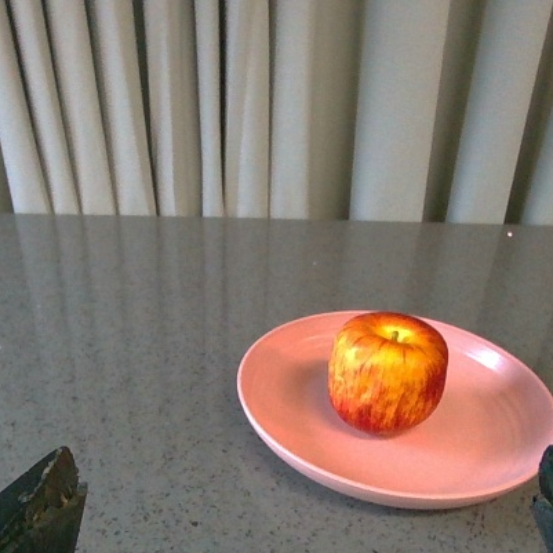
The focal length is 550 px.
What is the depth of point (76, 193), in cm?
73.2
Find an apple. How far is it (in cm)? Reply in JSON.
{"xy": [386, 371], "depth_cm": 29.9}
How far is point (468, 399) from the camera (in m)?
0.370
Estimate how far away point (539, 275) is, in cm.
57.8
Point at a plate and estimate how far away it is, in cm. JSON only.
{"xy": [490, 450], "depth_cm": 32.4}
